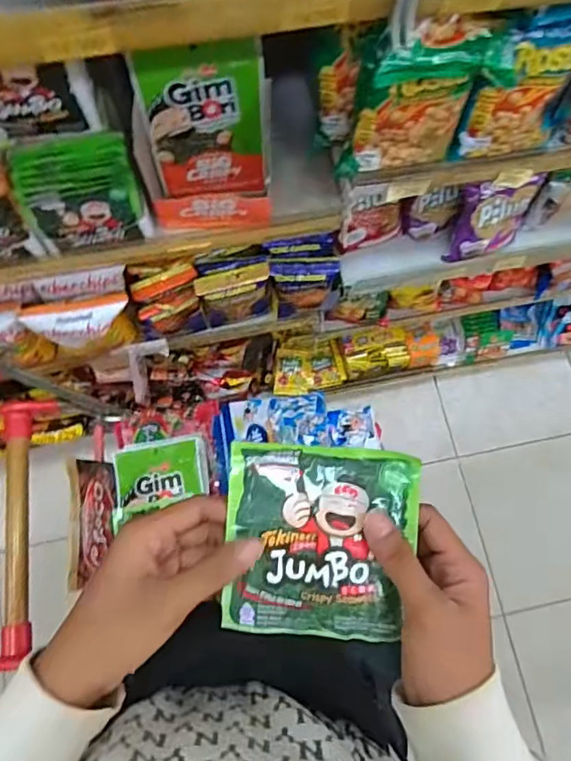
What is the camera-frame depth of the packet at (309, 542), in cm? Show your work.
Opposite edges: (225, 540), (417, 540)
Physical size across the line of sight: about 12.0 cm
Size in the image = 417 - 225 = 192 px
Focal length: about 540 px
Distance from the camera = focal length * physical size / size in the image = 540 * 12.0 / 192 = 33.8 cm
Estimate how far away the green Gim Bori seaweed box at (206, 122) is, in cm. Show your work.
Opposite edges: (198, 44), (198, 230)
Physical size across the line of sight: about 20.6 cm
Size in the image = 230 - 44 = 186 px
Distance from the camera = focal length * physical size / size in the image = 540 * 20.6 / 186 = 59.8 cm
